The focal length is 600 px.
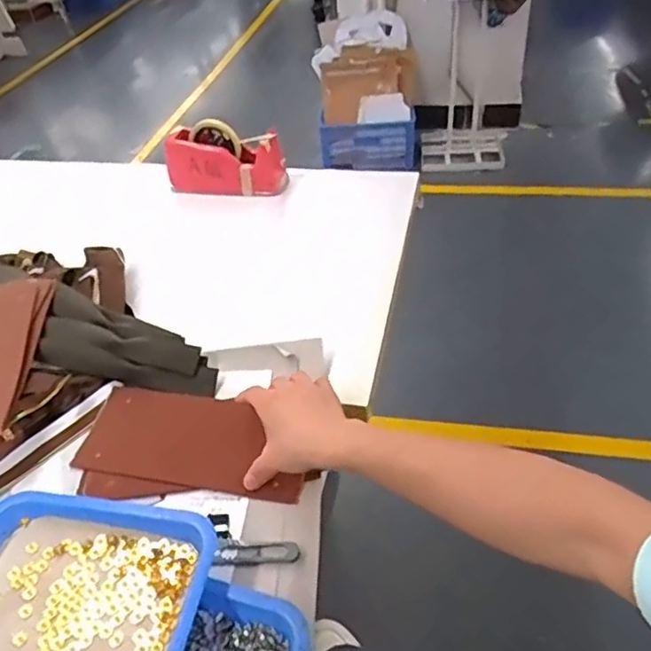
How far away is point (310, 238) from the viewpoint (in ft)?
3.583

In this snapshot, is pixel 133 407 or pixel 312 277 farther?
pixel 312 277

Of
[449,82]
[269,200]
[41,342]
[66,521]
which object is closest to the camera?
[66,521]

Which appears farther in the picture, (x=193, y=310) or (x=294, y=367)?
(x=193, y=310)

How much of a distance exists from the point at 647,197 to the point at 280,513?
6.448 ft

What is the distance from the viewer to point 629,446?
4.497 feet

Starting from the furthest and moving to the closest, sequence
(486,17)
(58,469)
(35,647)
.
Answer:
(486,17)
(58,469)
(35,647)

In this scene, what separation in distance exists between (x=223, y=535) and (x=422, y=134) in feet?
6.983

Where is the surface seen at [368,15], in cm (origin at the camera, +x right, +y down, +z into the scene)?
(15.7, -113.2, 219.6)

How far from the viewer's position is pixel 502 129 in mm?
2400

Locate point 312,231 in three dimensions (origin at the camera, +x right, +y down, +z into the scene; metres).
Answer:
(-0.023, -0.170, 1.084)

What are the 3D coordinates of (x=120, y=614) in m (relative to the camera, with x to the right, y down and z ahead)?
(-0.171, 0.240, 0.501)

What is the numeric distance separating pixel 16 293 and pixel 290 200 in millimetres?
485

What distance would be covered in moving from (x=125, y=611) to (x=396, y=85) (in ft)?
6.878

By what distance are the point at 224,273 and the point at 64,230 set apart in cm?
27.8

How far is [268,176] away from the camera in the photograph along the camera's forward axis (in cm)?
100.9

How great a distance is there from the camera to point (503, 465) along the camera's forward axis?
45.6 centimetres

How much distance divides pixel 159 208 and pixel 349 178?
327mm

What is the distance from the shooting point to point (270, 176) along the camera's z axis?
1010mm

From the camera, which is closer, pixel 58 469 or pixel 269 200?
pixel 58 469

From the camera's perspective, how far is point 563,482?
43.6cm

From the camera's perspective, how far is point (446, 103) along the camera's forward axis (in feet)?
7.679

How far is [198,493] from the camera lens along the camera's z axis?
0.614 metres
